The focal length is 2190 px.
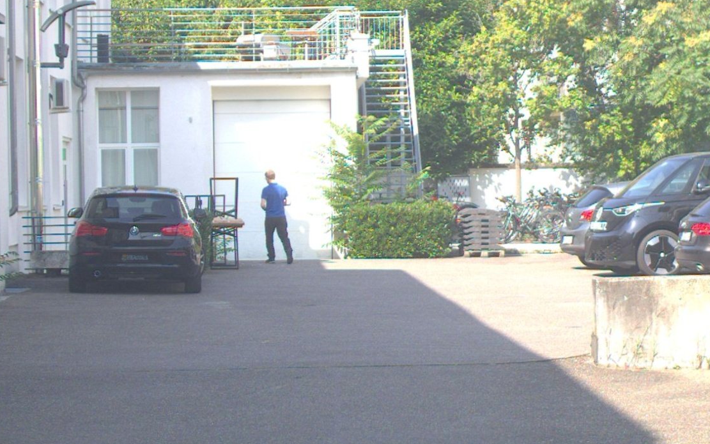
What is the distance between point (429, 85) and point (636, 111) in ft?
16.2

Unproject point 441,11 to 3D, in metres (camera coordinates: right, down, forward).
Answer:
(2.23, -5.41, 56.53)

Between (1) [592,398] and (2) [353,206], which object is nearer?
(1) [592,398]

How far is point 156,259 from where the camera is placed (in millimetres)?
28802

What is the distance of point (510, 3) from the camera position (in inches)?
2250

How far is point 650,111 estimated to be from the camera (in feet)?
169

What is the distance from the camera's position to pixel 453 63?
5598 centimetres

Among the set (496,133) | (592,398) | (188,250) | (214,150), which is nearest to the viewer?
(592,398)

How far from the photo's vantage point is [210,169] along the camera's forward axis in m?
44.8

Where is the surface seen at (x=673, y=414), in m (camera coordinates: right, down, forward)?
(1.99, 1.20, 13.65)

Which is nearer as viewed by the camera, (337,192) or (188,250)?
(188,250)

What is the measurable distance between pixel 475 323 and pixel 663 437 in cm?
1055

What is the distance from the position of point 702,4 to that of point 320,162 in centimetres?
1126

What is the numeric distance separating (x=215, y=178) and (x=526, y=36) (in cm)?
991

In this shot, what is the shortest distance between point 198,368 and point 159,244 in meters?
11.5

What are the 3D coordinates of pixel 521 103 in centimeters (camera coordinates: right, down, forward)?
(388, -273, 5092)

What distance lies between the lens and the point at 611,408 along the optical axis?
14.2 m

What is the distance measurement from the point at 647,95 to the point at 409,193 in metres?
5.97

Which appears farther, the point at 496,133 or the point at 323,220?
the point at 496,133

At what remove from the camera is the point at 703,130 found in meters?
51.1

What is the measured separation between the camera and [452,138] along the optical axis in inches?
2184

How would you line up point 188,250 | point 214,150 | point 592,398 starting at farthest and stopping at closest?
point 214,150
point 188,250
point 592,398

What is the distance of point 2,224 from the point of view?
27.8 meters
